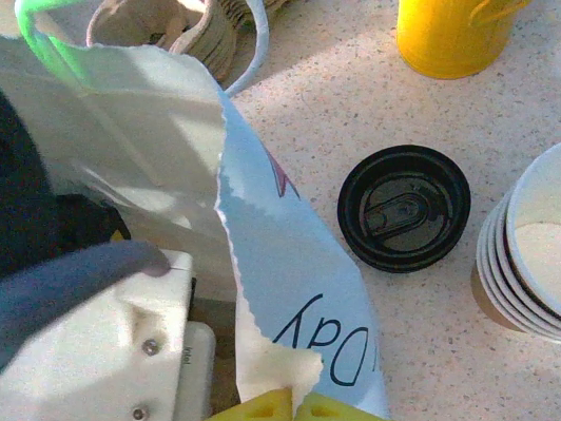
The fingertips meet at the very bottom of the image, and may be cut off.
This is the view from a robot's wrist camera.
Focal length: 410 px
- Is the black lid located at <403, 210> on the gripper's right or left side?
- right
- How much lateral travel brings the tool tip in line with the yellow cup located at <449, 39>? Round it. Spell it out.
- right by twelve centimetres
- Measure how far the yellow cup located at <449, 39> sits above or below the gripper's centerline in the wrist view. Round it. Spell it out.
- up by eight centimetres
- Along the approach direction, how far is the black lid located at <403, 210> past the fingertips? Round it. Spell it out.
- twenty-two centimetres
- How much reach is still needed along the approach axis to get level with the yellow cup located at <449, 39>? Round it. Spell it out.
- twenty-eight centimetres
